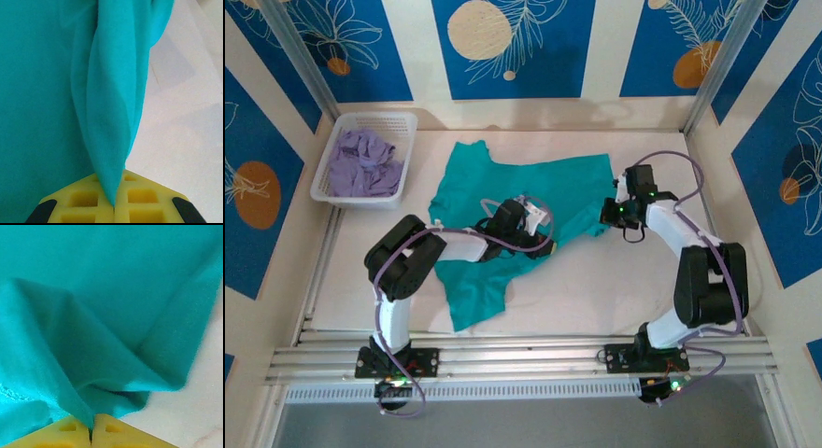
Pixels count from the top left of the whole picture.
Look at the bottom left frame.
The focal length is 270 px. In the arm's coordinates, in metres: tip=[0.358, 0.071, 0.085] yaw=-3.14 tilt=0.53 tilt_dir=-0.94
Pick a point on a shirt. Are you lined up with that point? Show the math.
Shirt: pixel (76, 249)
Spot straight below the gripper: (126, 389)
Gap right in the picture ≈ -0.036 m
Gap up in the picture ≈ 0.082 m
Picture right, in the arm's axes = (cos(yaw), sin(yaw)) = (cos(-3.14), sin(-3.14)) = (-1.000, -0.002)
Picture up, in the arm's axes = (-sin(yaw), cos(yaw)) = (0.002, -1.000)
Move = gap right × picture right + gap up × picture up = -0.036 × (-1.000, -0.002) + 0.082 × (0.002, -1.000) = (0.036, -0.082) m
Target = tip + move = (0.358, 0.071) + (0.036, -0.082) = (0.394, -0.011) m
Distance to move = √(0.036² + (-0.082)²) = 0.090 m
Lined up (within 0.02 m)? 0.090 ≥ 0.02, so no
